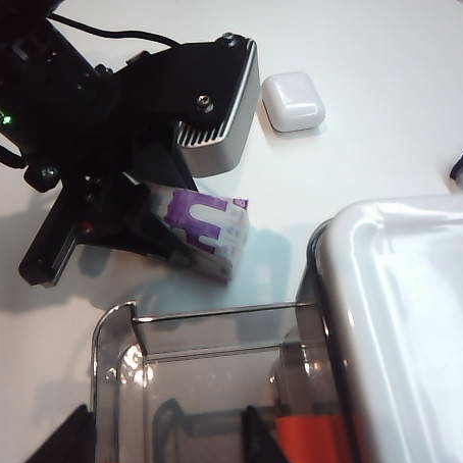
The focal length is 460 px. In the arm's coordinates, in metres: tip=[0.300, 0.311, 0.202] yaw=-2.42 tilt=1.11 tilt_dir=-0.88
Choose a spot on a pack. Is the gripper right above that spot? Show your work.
Pack: pixel (210, 226)
Spot straight below the gripper: below the image
Offset right in the image ≈ 0.012 m
Offset up in the image ≈ 0.130 m
Image right, in the arm's axes = (cos(yaw), sin(yaw)) = (cos(-2.42), sin(-2.42)) = (-0.751, -0.661)
Image up, in the arm's axes = (-sin(yaw), cos(yaw)) = (0.661, -0.751)
Move = offset right · image right + offset up · image up = 0.012 · (-0.751, -0.661) + 0.130 · (0.661, -0.751) = (0.077, -0.106) m
Goal = tip + move = (0.300, 0.311) + (0.077, -0.106) = (0.377, 0.205) m
Length of the move = √(0.077² + (-0.106)²) = 0.131 m
Lined up (within 0.02 m)? 0.131 ≥ 0.02, so no
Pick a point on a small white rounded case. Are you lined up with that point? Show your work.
Small white rounded case: pixel (294, 100)
Spot straight below the gripper: below the image
Offset right in the image ≈ 0.076 m
Offset up in the image ≈ 0.274 m
Image right, in the arm's axes = (cos(yaw), sin(yaw)) = (cos(-2.42), sin(-2.42)) = (-0.751, -0.661)
Image up, in the arm's axes = (-sin(yaw), cos(yaw)) = (0.661, -0.751)
Move = offset right · image right + offset up · image up = 0.076 · (-0.751, -0.661) + 0.274 · (0.661, -0.751) = (0.124, -0.256) m
Goal = tip + move = (0.300, 0.311) + (0.124, -0.256) = (0.424, 0.055) m
Length of the move = √(0.124² + (-0.256)²) = 0.284 m
Lined up (within 0.02 m)? 0.284 ≥ 0.02, so no
